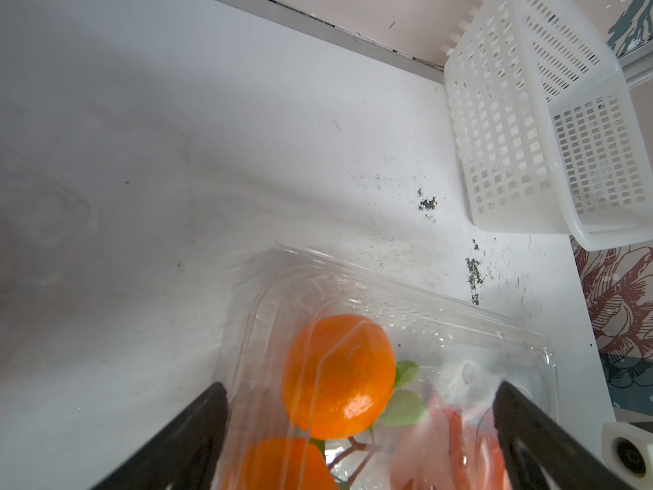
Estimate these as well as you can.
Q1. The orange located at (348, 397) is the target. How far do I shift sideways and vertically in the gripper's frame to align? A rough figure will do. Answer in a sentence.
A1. You'd move 1 cm left and 3 cm down.

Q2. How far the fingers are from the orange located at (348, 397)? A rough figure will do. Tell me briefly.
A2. 4 cm, roughly.

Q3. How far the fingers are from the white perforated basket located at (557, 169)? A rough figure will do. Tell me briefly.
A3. 21 cm, roughly.

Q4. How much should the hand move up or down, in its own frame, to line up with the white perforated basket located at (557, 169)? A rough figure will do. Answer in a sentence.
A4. Shift 4 cm up.

